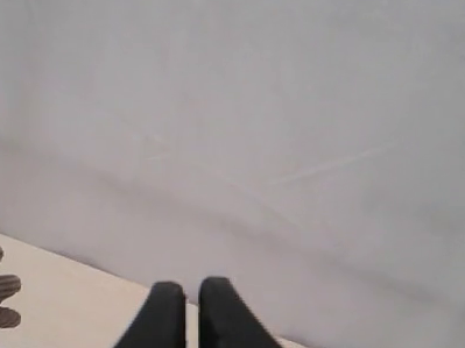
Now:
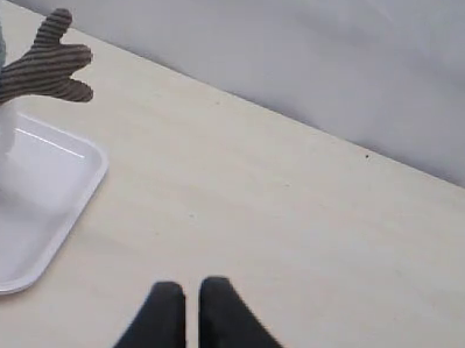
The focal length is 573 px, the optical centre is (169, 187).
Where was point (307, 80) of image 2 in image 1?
[230, 278]
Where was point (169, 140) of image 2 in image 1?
[100, 346]
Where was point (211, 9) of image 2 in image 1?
[139, 217]
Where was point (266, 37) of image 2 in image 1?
[190, 240]
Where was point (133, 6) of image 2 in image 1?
[67, 215]
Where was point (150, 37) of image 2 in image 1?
[83, 242]
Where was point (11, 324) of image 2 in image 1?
out of view
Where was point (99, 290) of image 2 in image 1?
out of view
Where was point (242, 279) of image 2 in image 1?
out of view
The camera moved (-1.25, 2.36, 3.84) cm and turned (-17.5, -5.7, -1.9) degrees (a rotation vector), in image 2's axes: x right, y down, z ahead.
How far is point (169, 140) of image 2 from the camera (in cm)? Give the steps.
Same point in image 1: (100, 346)
Lens distortion: small
Without the rotation = (100, 346) rotated by (17.5, 5.7, 1.9) degrees = (157, 165)
Disparity in y = 165 − 140 = 25 px
Pixels from centre = 165 − 187 = -22 px
Depth = (focal length × move down − pixels from centre × move ahead) ÷ disparity = (573 × 2.36 − (-22) × 3.84) ÷ 25 = (1352.28 − (-84.48)) ÷ 25 = 1436.76 ÷ 25 = 57.5 cm
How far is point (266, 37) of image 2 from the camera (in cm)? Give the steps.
Same point in image 1: (190, 240)
Lens distortion: small
Without the rotation = (190, 240) rotated by (17.5, 5.7, 1.9) degrees = (250, 64)
Disparity in y = 64 − 37 = 27 px
Pixels from centre = 64 − 187 = -123 px
Depth = (focal length × move down − pixels from centre × move ahead) ÷ disparity = (573 × 2.36 − (-123) × 3.84) ÷ 27 = (1352.28 − (-472.32)) ÷ 27 = 1824.6 ÷ 27 = 67.6 cm
